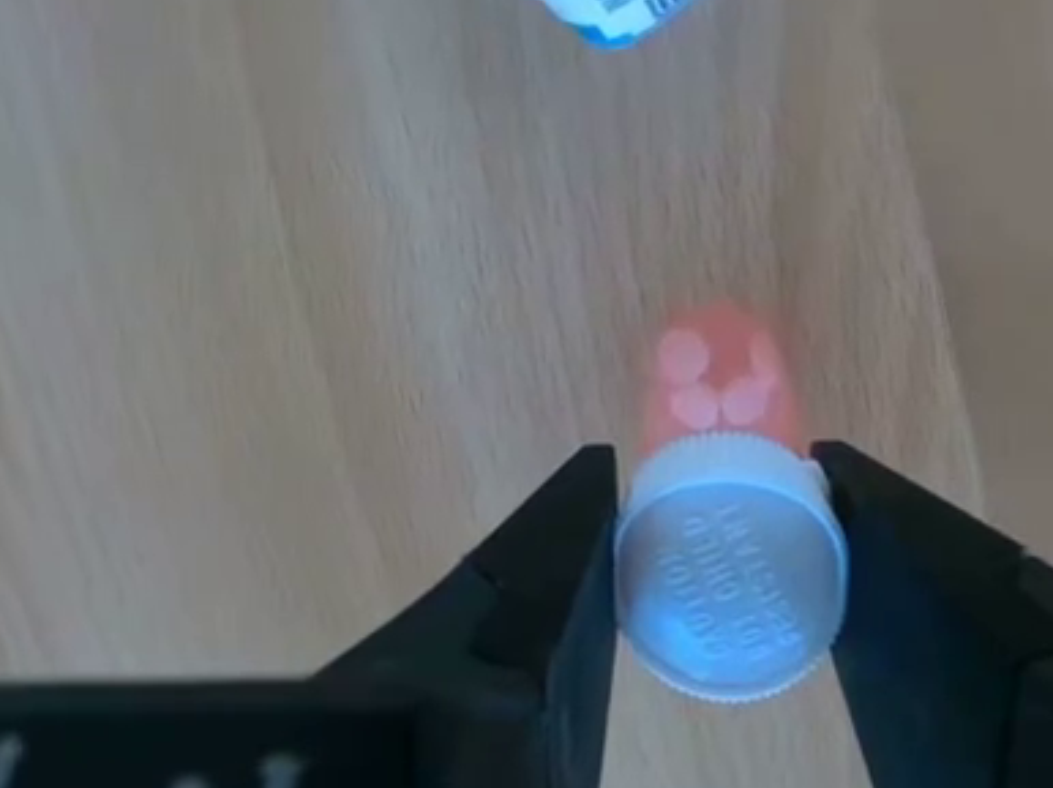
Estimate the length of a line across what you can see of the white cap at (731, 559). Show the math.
Actual size ≈ 2.7 cm
Endpoints: (731, 434), (731, 702)
Size in the image = 702 - 434 = 268 px
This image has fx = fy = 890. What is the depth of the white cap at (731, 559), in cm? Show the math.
Depth = focal length · actual size / size in the image = 890 · 2.7 / 268 = 9.0 cm
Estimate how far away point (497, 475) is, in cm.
16.0
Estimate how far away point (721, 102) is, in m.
0.143
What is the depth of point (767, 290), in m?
0.146
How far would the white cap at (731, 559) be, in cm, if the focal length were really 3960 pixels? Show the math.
Depth = focal length · actual size / size in the image = 3960 · 2.7 / 268 = 39.9 cm
